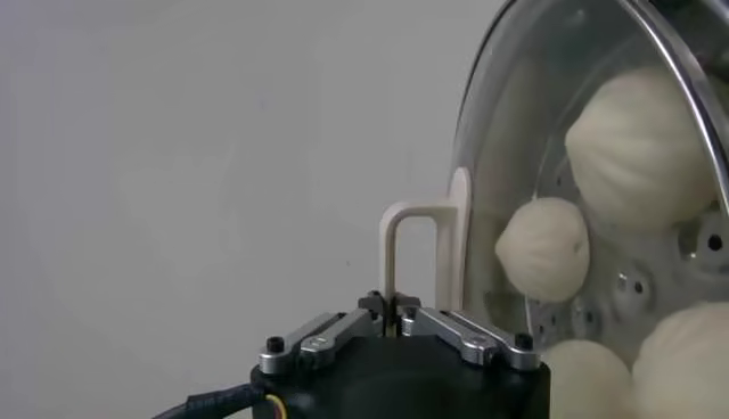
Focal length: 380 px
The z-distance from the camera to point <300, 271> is 57.4 centimeters.
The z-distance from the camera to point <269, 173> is 55.3 centimeters.
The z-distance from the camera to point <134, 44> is 52.9 centimeters.
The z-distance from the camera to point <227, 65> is 53.1 centimeters.
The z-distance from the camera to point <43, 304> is 58.7 centimeters.
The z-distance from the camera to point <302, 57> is 52.9 centimeters.
